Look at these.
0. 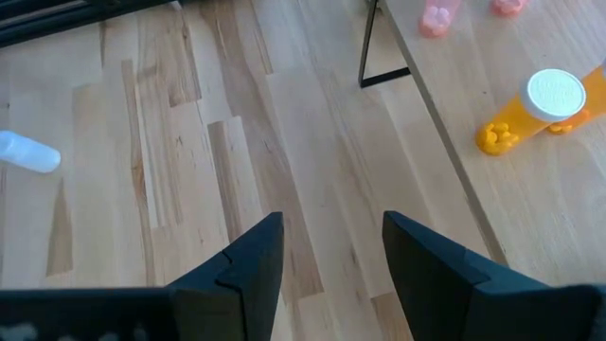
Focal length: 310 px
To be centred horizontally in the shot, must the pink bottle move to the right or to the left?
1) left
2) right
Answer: 1)
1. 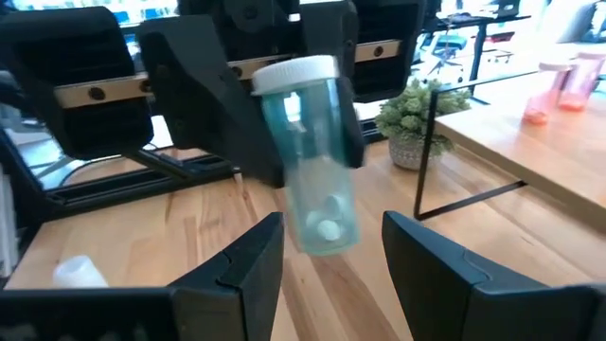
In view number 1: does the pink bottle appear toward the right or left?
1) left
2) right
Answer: 2)
